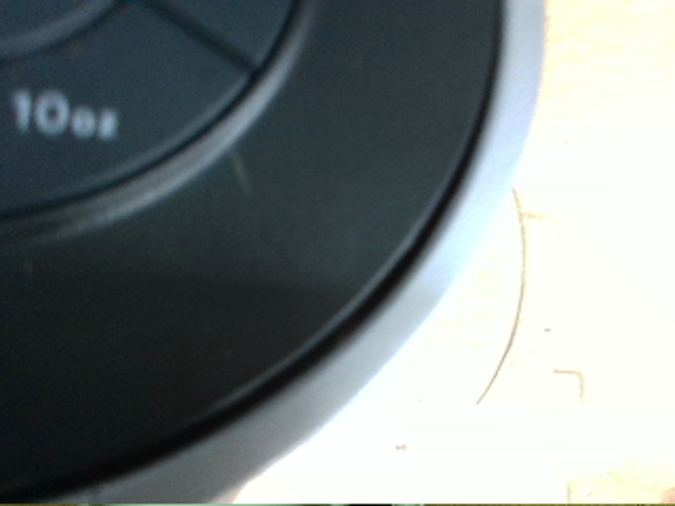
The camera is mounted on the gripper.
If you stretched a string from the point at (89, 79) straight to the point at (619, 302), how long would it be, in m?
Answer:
The distance separating the point at (89, 79) and the point at (619, 302) is roughly 0.415 m.
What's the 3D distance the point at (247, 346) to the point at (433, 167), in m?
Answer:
A string stretched from the point at (247, 346) to the point at (433, 167) would measure 0.025 m.
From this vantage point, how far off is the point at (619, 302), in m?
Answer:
From the look of it, the point at (619, 302) is 0.418 m from the camera.
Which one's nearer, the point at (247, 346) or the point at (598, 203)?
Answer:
Between the point at (247, 346) and the point at (598, 203), the one closer to the camera is the point at (247, 346).
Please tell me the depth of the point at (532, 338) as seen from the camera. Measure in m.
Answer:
The point at (532, 338) appears at a camera distance of 0.398 m.
